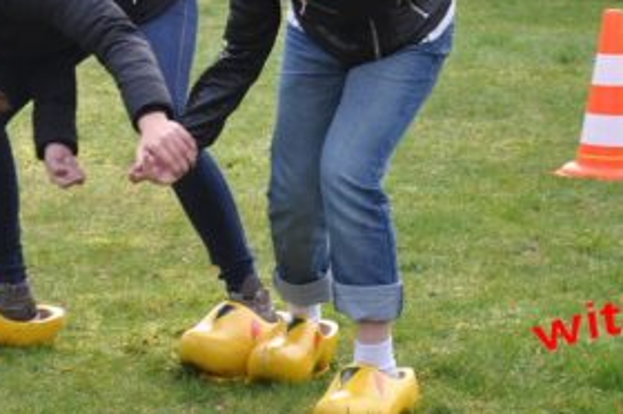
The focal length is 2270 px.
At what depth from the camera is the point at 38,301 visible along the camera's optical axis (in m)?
7.14

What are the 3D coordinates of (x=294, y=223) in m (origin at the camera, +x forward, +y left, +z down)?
(6.22, 0.05, 0.05)

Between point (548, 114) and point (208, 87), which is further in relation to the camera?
point (548, 114)

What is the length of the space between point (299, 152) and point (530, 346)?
0.97 m

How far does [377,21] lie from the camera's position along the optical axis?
5.85 m

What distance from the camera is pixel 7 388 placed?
20.4 ft

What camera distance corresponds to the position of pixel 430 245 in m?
7.90

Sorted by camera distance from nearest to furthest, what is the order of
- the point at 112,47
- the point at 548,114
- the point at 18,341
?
the point at 112,47, the point at 18,341, the point at 548,114

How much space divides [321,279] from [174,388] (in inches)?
20.2

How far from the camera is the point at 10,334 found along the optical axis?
6.59 meters

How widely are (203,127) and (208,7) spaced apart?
7.72m

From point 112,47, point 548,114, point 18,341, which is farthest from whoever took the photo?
point 548,114

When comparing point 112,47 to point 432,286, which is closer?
point 112,47

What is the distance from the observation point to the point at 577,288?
731cm

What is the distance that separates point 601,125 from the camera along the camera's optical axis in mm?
9160

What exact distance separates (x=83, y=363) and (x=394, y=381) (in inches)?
39.7

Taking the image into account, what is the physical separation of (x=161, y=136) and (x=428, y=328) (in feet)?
5.47

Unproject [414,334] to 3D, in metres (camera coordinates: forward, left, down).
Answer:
(6.73, -0.30, 0.38)

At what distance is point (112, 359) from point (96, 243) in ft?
4.94

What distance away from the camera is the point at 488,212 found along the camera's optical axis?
844 centimetres

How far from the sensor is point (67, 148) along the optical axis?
5.97 meters

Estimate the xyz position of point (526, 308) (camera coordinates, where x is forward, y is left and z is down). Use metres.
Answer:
(7.03, -0.66, 0.31)

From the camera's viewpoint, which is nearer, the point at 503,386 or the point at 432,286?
the point at 503,386
